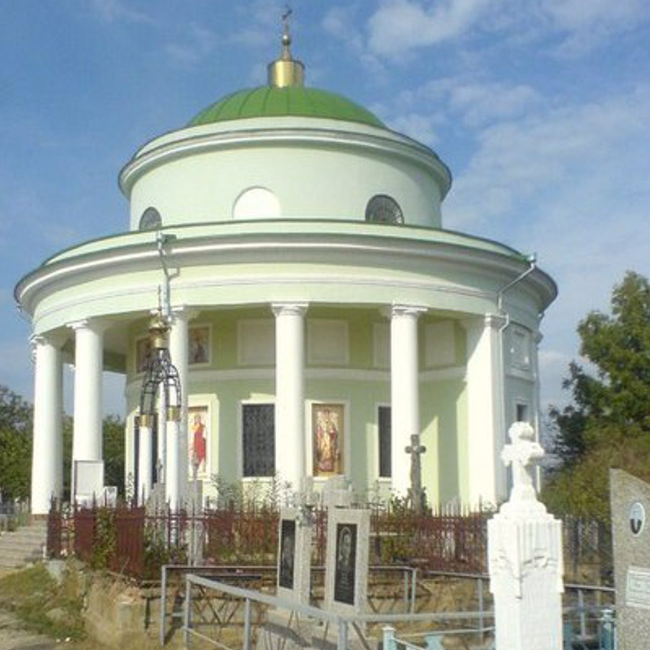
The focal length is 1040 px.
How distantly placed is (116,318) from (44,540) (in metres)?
5.44

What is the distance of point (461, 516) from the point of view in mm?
17003

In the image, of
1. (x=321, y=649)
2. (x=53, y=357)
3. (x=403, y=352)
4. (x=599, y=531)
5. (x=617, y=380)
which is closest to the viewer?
(x=321, y=649)

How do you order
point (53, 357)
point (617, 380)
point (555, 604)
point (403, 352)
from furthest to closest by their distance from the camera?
point (617, 380) → point (53, 357) → point (403, 352) → point (555, 604)

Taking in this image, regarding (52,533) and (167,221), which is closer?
(52,533)

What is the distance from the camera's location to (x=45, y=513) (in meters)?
26.0

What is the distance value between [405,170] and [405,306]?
19.6ft

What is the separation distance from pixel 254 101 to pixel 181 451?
12.2 meters

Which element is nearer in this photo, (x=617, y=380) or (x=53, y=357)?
(x=53, y=357)

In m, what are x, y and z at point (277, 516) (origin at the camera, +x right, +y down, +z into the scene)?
(-0.72, 2.88, 15.66)

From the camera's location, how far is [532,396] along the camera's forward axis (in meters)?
27.6

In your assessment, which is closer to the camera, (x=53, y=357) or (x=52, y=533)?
(x=52, y=533)

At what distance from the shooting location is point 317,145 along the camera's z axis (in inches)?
1054

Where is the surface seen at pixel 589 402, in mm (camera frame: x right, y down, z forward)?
(9169, 2677, 36252)

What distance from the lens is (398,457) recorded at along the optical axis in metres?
22.7

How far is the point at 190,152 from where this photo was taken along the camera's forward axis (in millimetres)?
27249

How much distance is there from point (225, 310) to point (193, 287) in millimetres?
1619

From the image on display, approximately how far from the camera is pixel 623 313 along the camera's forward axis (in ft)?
118

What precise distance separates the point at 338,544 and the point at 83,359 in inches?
607

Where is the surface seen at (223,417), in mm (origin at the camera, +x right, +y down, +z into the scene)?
(-2453, 2231, 25076)

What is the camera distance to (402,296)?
23.5m

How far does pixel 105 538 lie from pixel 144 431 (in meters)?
3.69

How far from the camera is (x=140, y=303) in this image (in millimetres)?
23964
